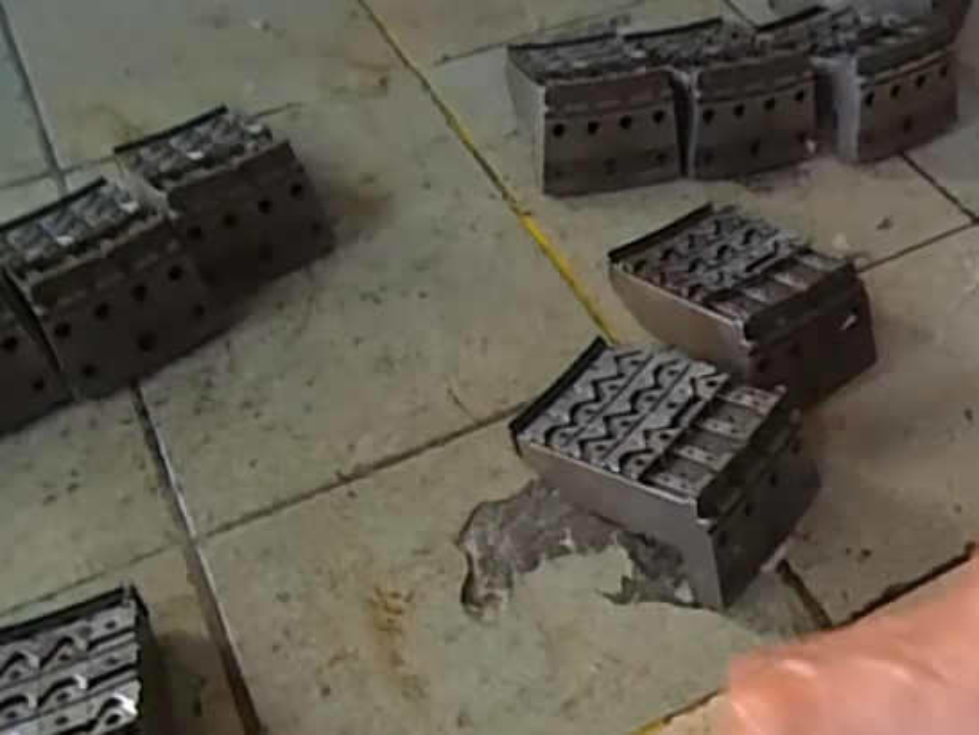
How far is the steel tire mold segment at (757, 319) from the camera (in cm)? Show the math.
Edge pixels: (615, 248), (869, 368)
True size ≈ 15.4 cm
Size in the image = √((869 - 615)² + (368 - 248)²) = 281 px
Focal length ≈ 1020 px
Distance = focal length · true size / size in the image = 1020 · 15.4 / 281 = 55.9 cm
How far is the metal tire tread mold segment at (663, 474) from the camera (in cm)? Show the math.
Edge pixels: (572, 364), (789, 534)
True size ≈ 13.5 cm
Size in the image = √((789 - 572)² + (534 - 364)²) = 276 px
Distance = focal length · true size / size in the image = 1020 · 13.5 / 276 = 49.9 cm
